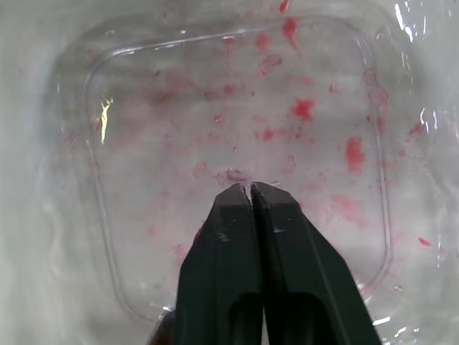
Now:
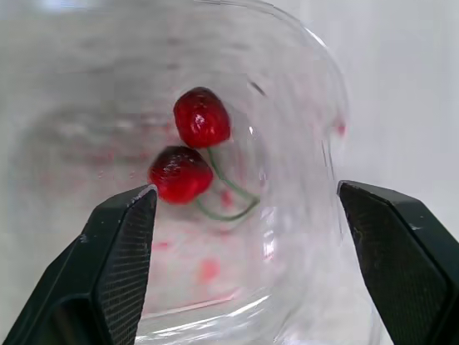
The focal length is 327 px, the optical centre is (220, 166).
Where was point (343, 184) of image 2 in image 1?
on the gripper
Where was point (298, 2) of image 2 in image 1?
out of view
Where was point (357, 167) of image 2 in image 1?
out of view
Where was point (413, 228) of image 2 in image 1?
on the gripper
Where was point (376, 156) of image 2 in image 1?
out of view
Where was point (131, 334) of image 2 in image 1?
on the gripper
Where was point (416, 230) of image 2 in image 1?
on the gripper
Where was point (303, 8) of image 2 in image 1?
out of view
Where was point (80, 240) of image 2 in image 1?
on the gripper
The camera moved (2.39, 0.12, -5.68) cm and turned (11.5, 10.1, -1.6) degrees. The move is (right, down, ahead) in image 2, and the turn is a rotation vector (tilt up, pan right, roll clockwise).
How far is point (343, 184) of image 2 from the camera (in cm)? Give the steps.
Same point in image 1: it moves with the camera, so can't triangulate
Depth by eye ≈ 10.3 cm
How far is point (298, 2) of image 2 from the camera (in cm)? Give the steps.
Same point in image 1: out of view, so can't triangulate
Depth by eye ≈ 19.5 cm
